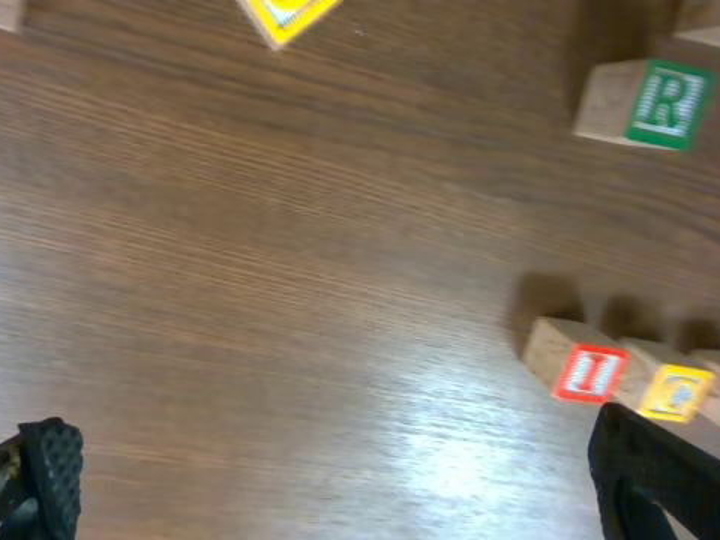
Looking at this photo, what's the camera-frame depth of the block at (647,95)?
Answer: Around 18.6 centimeters.
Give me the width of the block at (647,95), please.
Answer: Around 3.1 centimeters.
